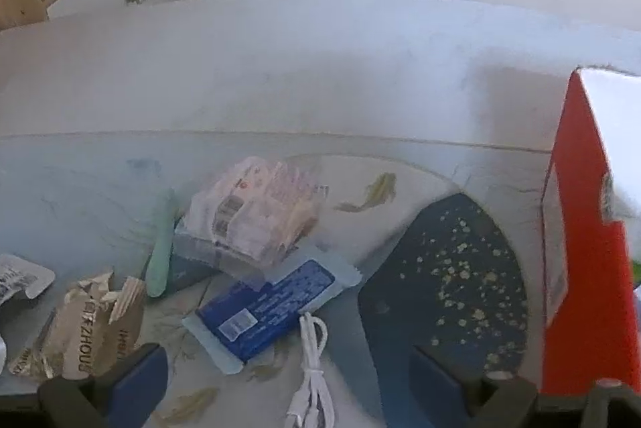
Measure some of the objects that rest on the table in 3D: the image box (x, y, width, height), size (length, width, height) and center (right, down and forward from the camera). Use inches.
- white plastic packet: [173, 157, 153, 120]; [4.0, 2.5, 1.7]; [-1.3, 0.2, 12.2] in

